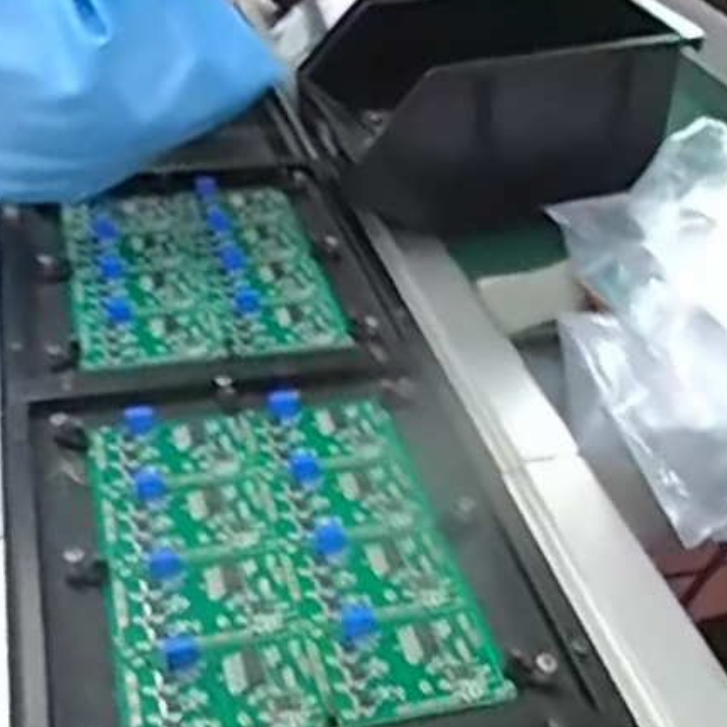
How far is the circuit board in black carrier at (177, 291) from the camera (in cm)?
68.5
